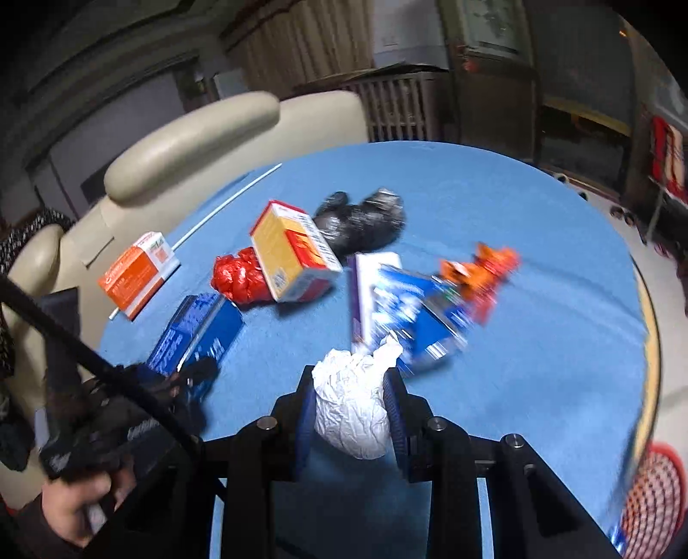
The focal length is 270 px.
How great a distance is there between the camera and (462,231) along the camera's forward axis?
278 millimetres

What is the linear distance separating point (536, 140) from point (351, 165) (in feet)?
7.127

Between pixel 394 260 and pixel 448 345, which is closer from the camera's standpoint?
pixel 448 345

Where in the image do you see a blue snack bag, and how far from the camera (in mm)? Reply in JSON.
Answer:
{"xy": [417, 323], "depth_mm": 168}

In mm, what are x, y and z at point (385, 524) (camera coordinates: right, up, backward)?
(22, -128, -111)

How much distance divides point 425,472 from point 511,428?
0.114m

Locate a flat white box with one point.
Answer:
[369, 293]

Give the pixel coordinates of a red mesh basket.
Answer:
(653, 494)

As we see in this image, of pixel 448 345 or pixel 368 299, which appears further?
pixel 368 299

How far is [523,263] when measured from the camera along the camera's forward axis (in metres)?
0.224

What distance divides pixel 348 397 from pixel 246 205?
489 millimetres

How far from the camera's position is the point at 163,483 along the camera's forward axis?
0.155 feet

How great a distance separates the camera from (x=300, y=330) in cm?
22.8

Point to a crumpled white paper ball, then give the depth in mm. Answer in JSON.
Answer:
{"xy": [351, 408], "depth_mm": 100}

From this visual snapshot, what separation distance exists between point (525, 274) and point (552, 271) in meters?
0.037

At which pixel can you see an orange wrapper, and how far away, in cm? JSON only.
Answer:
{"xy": [481, 270], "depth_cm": 19.9}

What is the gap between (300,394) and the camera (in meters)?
0.093

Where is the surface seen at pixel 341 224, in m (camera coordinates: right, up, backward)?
(-0.007, 0.078, -0.256)

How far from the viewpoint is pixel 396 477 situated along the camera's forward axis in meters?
0.132

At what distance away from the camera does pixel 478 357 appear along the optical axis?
173 mm

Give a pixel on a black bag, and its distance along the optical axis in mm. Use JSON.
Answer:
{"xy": [361, 219], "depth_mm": 257}

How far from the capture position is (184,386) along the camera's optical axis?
15.6cm

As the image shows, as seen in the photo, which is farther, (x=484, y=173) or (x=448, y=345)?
(x=484, y=173)
